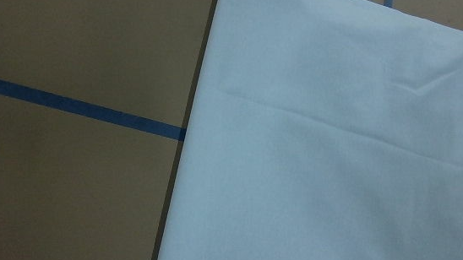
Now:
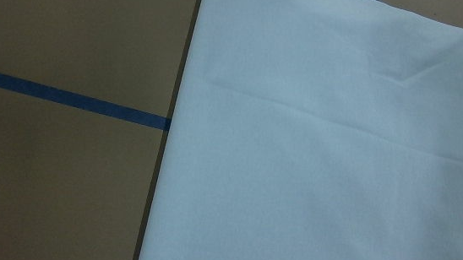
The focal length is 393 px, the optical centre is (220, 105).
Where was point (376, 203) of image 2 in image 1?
[392, 212]
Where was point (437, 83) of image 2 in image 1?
[452, 91]
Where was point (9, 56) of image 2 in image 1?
[26, 67]
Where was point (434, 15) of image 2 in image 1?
[448, 22]
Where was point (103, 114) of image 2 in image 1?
[119, 124]
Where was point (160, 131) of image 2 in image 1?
[176, 141]
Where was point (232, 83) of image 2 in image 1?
[247, 92]
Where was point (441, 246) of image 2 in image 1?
[457, 257]
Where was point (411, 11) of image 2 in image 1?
[425, 18]
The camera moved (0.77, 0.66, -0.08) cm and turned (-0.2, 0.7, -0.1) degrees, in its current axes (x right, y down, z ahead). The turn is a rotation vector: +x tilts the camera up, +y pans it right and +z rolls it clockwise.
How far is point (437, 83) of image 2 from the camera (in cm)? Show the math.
Same point in image 1: (452, 91)
Lens distortion: small
Corrected for the turn = (452, 91) rotated by (0.2, -0.7, 0.1) degrees = (446, 90)
Disparity in x = 446 - 437 = 9 px, too small to triangulate
Depth ≈ 38.2 cm
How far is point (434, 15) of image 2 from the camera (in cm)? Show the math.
Same point in image 1: (448, 22)
Lens distortion: small
Corrected for the turn = (448, 22) rotated by (0.2, -0.7, 0.1) degrees = (442, 22)
Disparity in x = 442 - 434 = 8 px, too small to triangulate
Depth ≈ 40.4 cm
